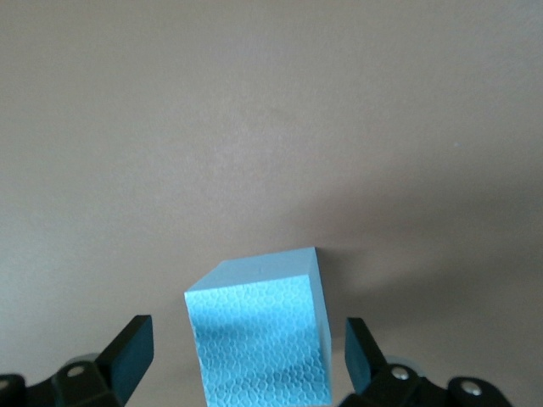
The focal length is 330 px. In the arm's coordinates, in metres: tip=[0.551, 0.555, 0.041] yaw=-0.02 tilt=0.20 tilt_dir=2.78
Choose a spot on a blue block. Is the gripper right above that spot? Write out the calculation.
Blue block: pixel (259, 320)
Where the gripper would land: (252, 324)
Offset right in the image ~ 0.009 m
Offset up in the image ~ 0.012 m
Image right, in the arm's axes = (cos(yaw), sin(yaw)) = (cos(-0.02), sin(-0.02)) = (1.000, -0.020)
Image up, in the arm's axes = (-sin(yaw), cos(yaw)) = (0.020, 1.000)
Move = offset right * image right + offset up * image up = 0.009 * (1.000, -0.020) + 0.012 * (0.020, 1.000) = (0.009, 0.012) m
Goal = tip + move = (0.551, 0.555) + (0.009, 0.012) = (0.560, 0.567) m
Distance to move = sqrt(0.009**2 + 0.012**2) = 0.015 m
Lined up (within 0.02 m)? 0.015 < 0.02, so yes
